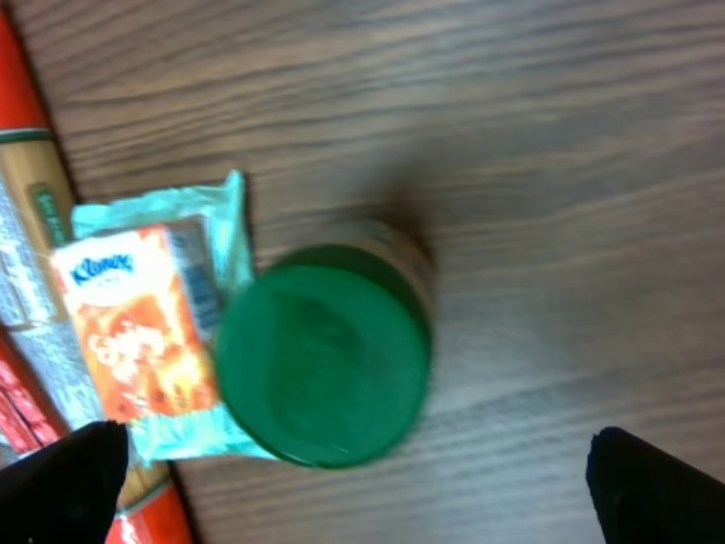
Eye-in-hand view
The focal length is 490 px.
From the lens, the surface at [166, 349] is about 7.3 in away.
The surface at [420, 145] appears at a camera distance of 7.9 in.
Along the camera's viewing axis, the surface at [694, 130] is 7.2 in out.
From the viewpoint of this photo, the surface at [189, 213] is 8.2 in away.
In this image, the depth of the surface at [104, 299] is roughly 7.2 in.
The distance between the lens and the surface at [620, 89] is 7.3 in.
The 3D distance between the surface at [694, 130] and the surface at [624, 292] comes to 2.6 in.
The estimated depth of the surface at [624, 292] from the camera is 8.0 in.
